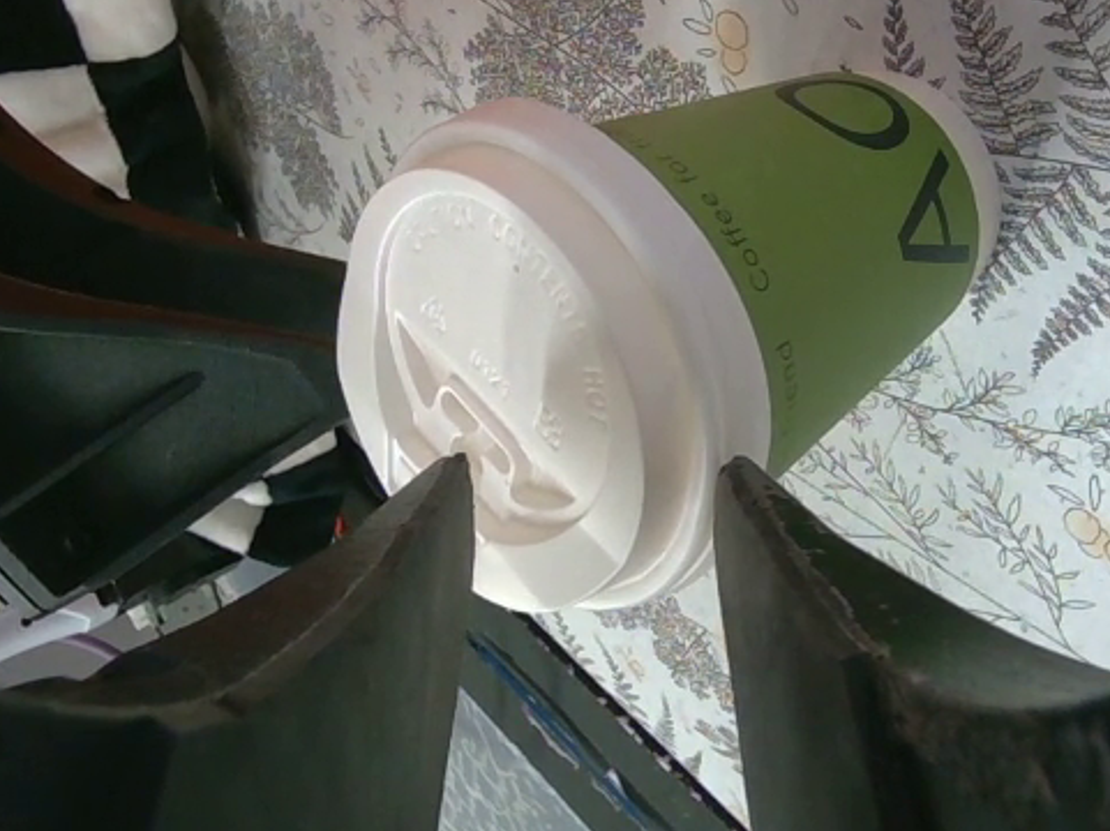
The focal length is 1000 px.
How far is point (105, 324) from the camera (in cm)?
19.2
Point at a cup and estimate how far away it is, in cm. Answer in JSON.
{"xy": [647, 285], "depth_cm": 14.4}
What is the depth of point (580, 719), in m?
0.51
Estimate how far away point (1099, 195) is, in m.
0.20
